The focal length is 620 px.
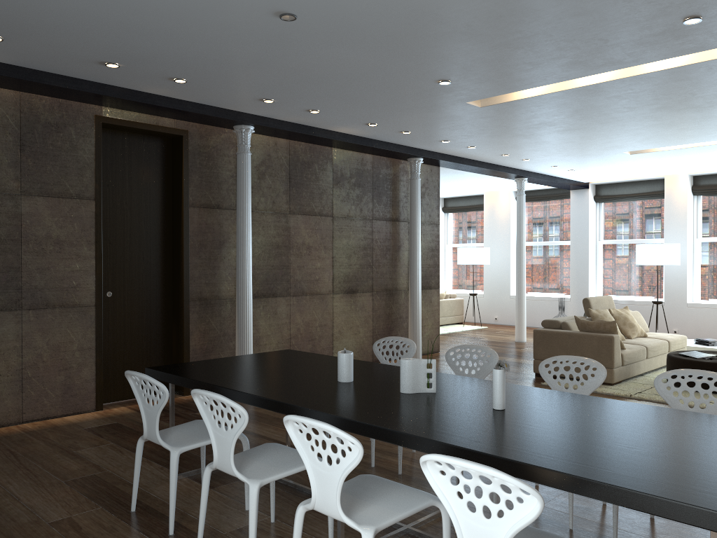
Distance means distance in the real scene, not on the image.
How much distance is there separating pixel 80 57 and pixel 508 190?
10.6 m

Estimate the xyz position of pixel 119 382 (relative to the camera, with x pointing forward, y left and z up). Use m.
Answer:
(6.30, 2.43, -1.15)

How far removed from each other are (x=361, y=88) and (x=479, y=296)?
30.9 feet

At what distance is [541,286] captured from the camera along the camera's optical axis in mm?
13634

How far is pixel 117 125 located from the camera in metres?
6.02

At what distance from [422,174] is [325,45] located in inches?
197

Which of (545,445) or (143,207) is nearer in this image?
(545,445)

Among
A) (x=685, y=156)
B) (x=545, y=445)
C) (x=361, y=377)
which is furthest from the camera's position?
(x=685, y=156)

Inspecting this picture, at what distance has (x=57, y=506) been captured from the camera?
3607mm

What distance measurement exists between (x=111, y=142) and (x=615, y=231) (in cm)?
993

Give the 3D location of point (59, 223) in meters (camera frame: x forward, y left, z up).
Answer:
(5.65, 2.72, 0.42)

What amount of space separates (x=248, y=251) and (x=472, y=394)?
4.06m

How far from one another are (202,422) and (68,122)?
345cm

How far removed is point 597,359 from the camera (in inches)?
280

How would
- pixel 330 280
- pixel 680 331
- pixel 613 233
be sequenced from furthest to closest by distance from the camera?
pixel 613 233, pixel 680 331, pixel 330 280

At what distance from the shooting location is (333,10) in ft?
12.8

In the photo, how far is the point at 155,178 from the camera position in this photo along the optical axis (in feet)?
21.5

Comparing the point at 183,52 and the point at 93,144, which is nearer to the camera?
the point at 183,52

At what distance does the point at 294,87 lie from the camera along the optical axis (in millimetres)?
5632

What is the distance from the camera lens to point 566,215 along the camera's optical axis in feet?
43.5

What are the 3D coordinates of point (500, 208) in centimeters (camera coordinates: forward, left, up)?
(1396, -319, 136)

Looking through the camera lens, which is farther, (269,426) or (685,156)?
(685,156)

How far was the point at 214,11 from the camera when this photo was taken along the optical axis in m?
3.92
